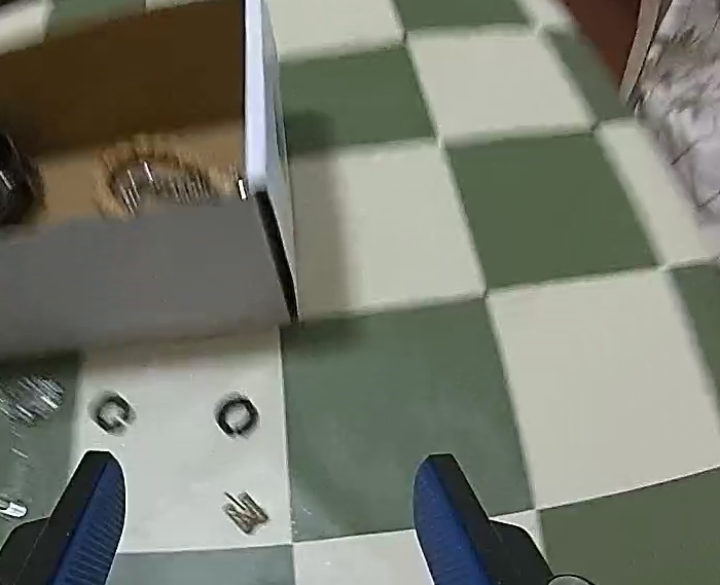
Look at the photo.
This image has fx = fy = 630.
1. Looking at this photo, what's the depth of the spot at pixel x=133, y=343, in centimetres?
21.8 cm
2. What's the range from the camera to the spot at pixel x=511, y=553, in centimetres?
8.1 cm
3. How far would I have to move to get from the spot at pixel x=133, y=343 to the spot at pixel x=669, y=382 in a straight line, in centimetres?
19.0 cm
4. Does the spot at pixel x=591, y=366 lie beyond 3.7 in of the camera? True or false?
true
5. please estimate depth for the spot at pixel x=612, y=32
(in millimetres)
1018 mm
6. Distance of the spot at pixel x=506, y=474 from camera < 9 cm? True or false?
false
